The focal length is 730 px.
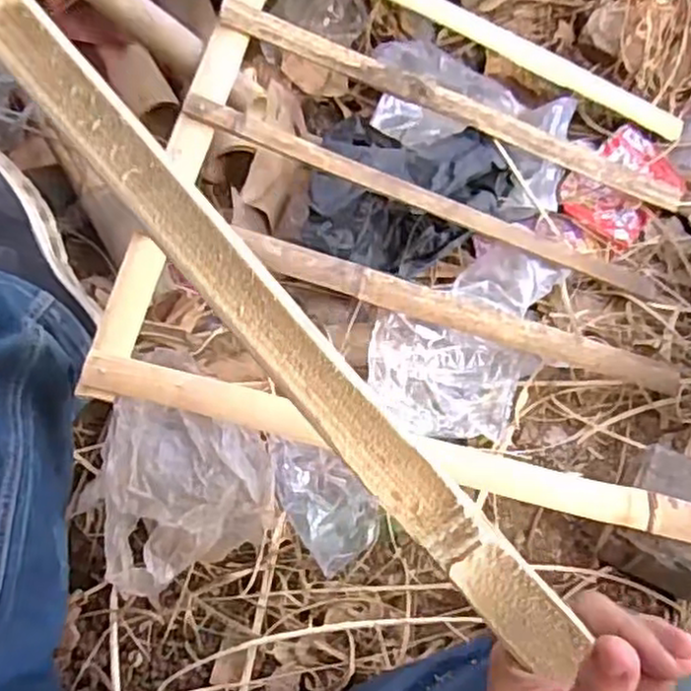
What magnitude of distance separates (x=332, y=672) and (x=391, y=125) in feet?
1.99

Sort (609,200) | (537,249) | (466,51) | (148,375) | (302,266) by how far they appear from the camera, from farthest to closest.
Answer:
(466,51) → (609,200) → (537,249) → (302,266) → (148,375)

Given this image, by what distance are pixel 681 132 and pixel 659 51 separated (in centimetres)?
10.8

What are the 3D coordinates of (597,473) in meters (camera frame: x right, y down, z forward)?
(0.237, 0.122, 0.670)

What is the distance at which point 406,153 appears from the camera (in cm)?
82.0

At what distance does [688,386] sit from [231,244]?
1.845 feet

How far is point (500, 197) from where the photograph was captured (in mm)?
807

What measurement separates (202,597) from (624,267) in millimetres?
548

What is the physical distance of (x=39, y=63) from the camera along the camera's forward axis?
13.31 inches

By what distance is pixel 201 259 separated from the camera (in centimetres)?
32.5

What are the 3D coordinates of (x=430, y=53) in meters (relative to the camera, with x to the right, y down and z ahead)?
(0.104, -0.350, 0.925)

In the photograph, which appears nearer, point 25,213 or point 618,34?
point 25,213

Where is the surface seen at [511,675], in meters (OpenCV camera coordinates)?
(0.070, 0.139, 0.293)

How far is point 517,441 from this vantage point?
0.69 meters

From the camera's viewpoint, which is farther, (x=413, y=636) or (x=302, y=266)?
(x=302, y=266)

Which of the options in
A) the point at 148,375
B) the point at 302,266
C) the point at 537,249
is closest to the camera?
the point at 148,375

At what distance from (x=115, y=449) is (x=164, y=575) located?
0.12 m

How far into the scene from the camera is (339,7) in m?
0.94

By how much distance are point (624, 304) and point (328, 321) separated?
0.31m

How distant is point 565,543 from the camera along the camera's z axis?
0.64 meters

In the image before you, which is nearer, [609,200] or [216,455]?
[216,455]

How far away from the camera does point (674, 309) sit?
0.77 metres

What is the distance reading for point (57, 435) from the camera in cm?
63.0
